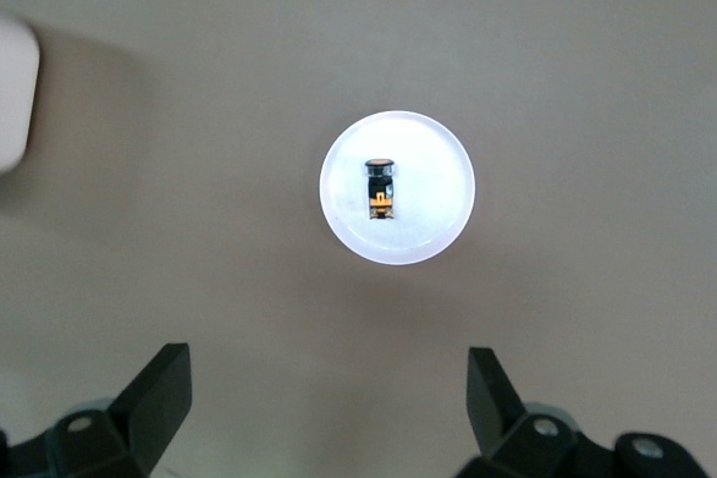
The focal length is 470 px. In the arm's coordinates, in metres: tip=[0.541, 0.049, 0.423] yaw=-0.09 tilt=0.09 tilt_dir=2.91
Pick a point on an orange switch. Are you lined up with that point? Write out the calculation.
Orange switch: pixel (380, 188)
Spot straight below the gripper: (381, 203)
Offset right in the picture ≈ -0.002 m
Offset up in the picture ≈ 0.017 m
Picture right, in the arm's axes = (cos(yaw), sin(yaw)) = (cos(-0.09), sin(-0.09)) = (0.996, -0.090)
Picture up, in the arm's axes = (-sin(yaw), cos(yaw)) = (0.090, 0.996)
Move = offset right × picture right + offset up × picture up = -0.002 × (0.996, -0.090) + 0.017 × (0.090, 0.996) = (0.000, 0.017) m
New position = tip + move = (0.541, 0.049) + (0.000, 0.017) = (0.541, 0.066) m
Length of the move = √(0.000² + 0.017²) = 0.017 m
Lined up (within 0.02 m)? 0.017 < 0.02, so yes
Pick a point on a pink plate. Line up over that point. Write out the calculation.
Pink plate: pixel (434, 212)
Spot straight below the gripper: (381, 203)
Offset right in the picture ≈ 0.063 m
Offset up in the picture ≈ -0.015 m
Picture right, in the arm's axes = (cos(yaw), sin(yaw)) = (cos(-0.09), sin(-0.09)) = (0.996, -0.090)
Picture up, in the arm's axes = (-sin(yaw), cos(yaw)) = (0.090, 0.996)
Move = offset right × picture right + offset up × picture up = 0.063 × (0.996, -0.090) + (-0.015) × (0.090, 0.996) = (0.061, -0.021) m
New position = tip + move = (0.541, 0.049) + (0.061, -0.021) = (0.602, 0.028) m
Length of the move = √(0.061² + (-0.021)²) = 0.065 m
Lined up to begin with (within 0.02 m)? 0.065 ≥ 0.02, so no
